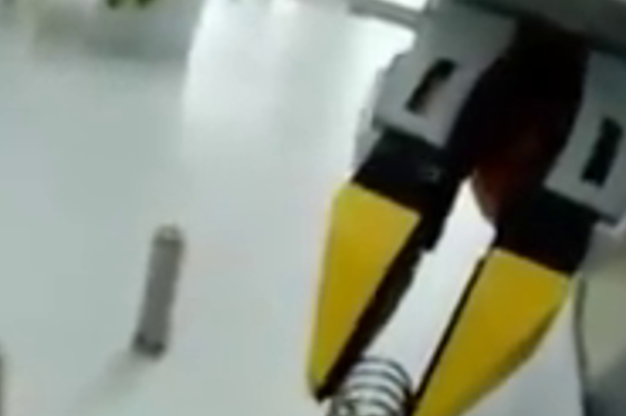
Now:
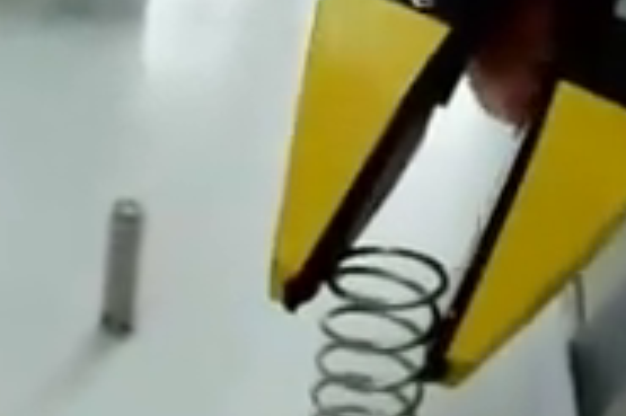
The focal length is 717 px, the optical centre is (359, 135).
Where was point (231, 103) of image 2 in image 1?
[269, 148]
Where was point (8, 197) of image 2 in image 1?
[51, 220]
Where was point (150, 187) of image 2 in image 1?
[190, 218]
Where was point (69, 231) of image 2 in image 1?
[108, 256]
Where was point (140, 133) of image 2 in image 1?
[180, 170]
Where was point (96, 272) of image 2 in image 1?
[135, 291]
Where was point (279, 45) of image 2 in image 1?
[318, 97]
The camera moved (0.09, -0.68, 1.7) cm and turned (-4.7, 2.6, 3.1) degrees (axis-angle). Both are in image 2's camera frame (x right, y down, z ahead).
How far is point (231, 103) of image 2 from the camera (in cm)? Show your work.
Match in image 1: (269, 148)
Lens distortion: small
Without the rotation = (269, 148) rotated by (4.7, -2.6, -3.1) degrees = (235, 95)
Shift in y = 95 - 103 = -8 px, too small to triangulate
Estimated depth ≈ 60.4 cm
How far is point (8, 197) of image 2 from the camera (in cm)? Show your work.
Match in image 1: (51, 220)
Lens distortion: too large to triangulate
Estimated depth ≈ 36.2 cm
